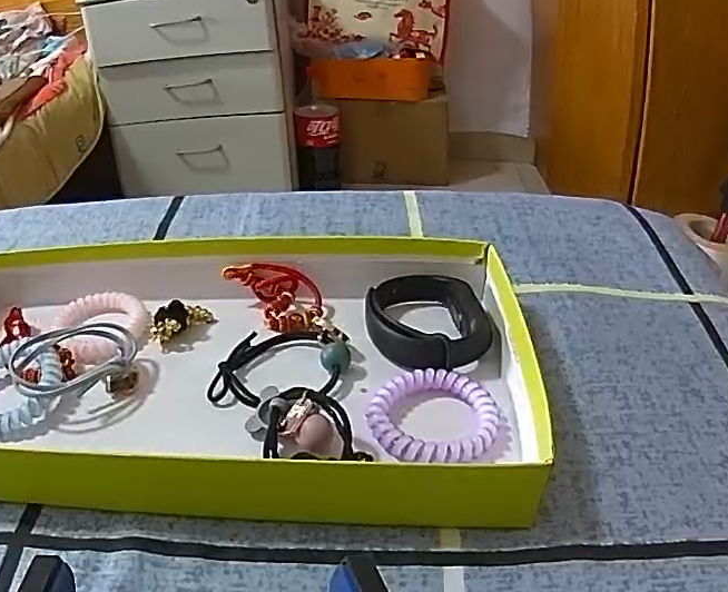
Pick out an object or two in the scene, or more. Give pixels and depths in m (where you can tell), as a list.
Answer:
- lime-green tray (203, 487): 0.220 m
- light blue coil tie (2, 401)
- purple coil tie (436, 417)
- red ornament (272, 287): 0.346 m
- black band (428, 323)

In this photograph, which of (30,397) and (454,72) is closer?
(30,397)

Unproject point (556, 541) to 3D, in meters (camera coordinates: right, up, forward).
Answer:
(0.071, -0.082, 0.226)

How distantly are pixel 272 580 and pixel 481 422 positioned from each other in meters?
0.106

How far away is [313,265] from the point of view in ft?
1.138

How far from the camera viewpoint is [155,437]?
0.263m

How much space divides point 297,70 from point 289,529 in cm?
148.1

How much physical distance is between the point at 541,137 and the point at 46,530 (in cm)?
168.8

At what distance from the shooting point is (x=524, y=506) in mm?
224

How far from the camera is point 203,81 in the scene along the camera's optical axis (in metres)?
1.355

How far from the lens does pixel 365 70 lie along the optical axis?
1.592m

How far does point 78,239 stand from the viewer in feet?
1.364

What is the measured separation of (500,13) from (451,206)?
1487mm

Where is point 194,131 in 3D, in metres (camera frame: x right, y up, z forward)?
(-0.349, 0.360, 1.418)

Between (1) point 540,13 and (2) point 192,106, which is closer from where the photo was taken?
(2) point 192,106

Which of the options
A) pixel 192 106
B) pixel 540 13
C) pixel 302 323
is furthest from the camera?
pixel 540 13

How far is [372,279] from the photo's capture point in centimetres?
34.8

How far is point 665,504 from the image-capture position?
9.42 inches
